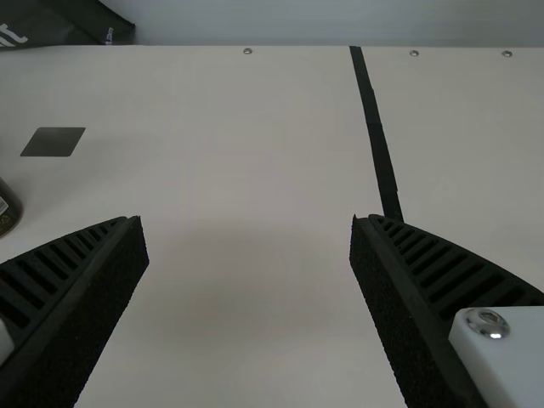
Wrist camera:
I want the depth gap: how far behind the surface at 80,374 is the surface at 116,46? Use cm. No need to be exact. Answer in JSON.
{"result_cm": 41}
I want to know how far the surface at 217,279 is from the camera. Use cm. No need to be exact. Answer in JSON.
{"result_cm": 28}
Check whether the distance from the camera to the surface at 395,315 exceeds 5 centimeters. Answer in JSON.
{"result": true}
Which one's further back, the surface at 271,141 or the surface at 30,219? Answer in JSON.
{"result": "surface at 271,141"}
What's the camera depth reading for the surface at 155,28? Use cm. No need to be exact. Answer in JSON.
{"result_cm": 53}
